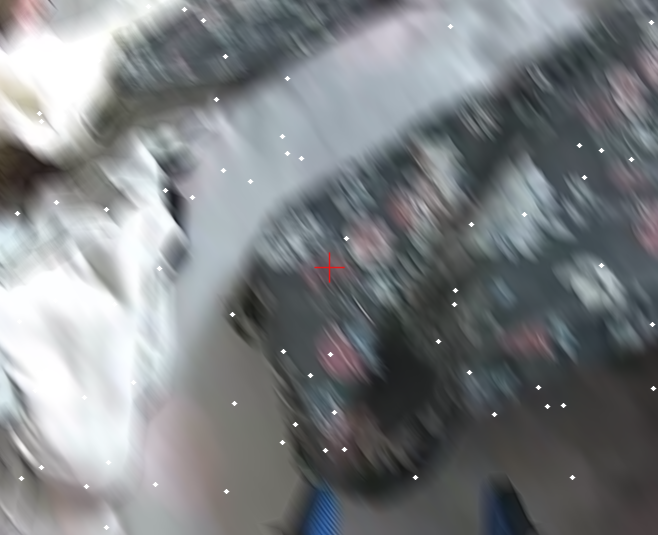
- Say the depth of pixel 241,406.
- Roughly 234 millimetres.
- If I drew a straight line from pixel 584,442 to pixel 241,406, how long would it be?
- Roughly 170 millimetres.
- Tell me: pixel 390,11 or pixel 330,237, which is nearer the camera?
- Pixel 330,237.
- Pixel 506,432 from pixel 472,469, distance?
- Roughly 23 millimetres.
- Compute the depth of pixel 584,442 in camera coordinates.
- Roughly 159 millimetres.
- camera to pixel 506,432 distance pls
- Roughly 176 millimetres.
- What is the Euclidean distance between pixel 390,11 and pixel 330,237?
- Roughly 162 millimetres.
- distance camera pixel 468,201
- Roughly 197 millimetres.
